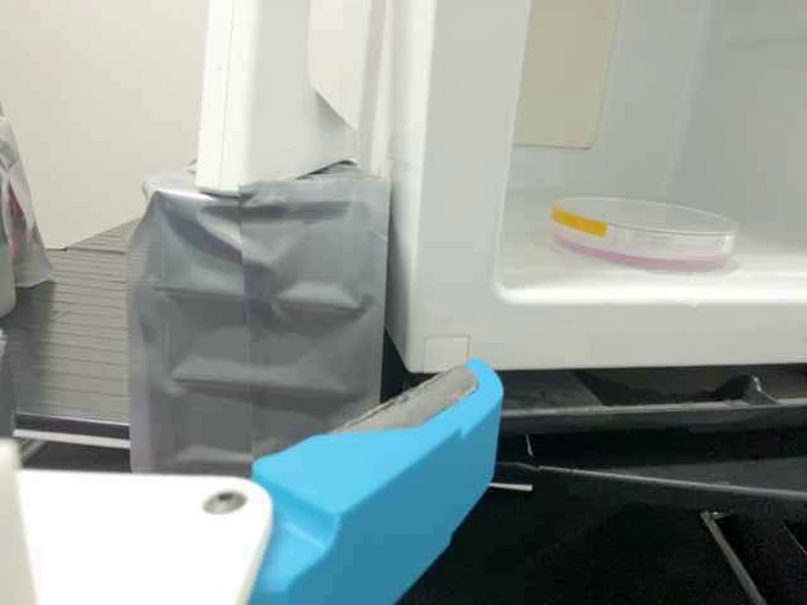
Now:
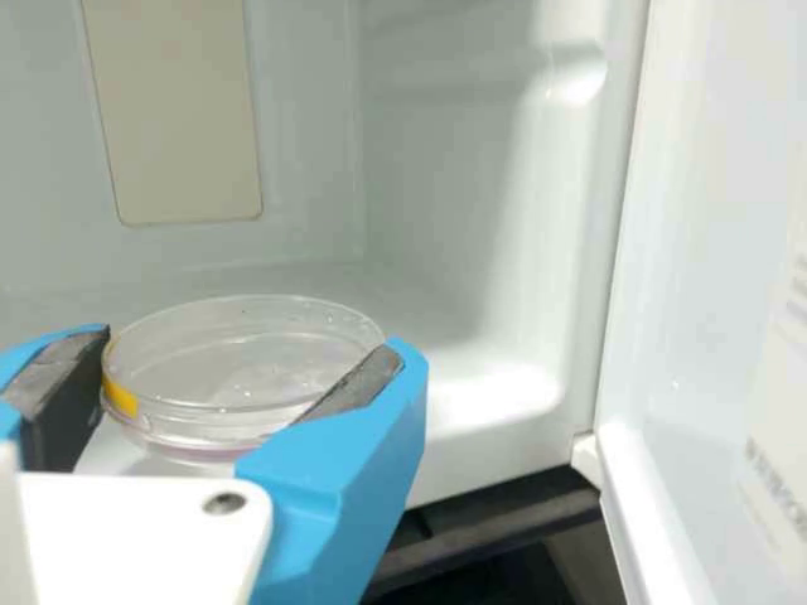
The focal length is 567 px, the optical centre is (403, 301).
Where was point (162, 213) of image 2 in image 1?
[519, 130]
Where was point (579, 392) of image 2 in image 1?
out of view
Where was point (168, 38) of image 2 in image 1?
out of view
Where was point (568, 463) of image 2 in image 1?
out of view
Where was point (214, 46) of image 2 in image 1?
out of view
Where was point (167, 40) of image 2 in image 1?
out of view
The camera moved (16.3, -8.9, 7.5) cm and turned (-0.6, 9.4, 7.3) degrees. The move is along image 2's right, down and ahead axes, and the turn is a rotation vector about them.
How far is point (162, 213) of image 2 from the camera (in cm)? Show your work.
Match in image 1: (519, 130)
Lens distortion: small
Corrected for the turn = (519, 130) rotated by (0.6, -9.4, -7.3) degrees = (402, 119)
Disparity in x = 402 - 162 = 240 px
Pixels from centre = 402 - 403 = -1 px
Depth = (focal length * move right - pixels from centre * move ahead) / disparity = (567 * 16.3 - (-1) * 7.5) / 240 = (9242.1 - (-7.5)) / 240 = 9249.6 / 240 = 38.5 cm
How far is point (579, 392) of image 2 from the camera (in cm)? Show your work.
Match in image 1: out of view, so can't triangulate
Estimated depth ≈ 25.6 cm
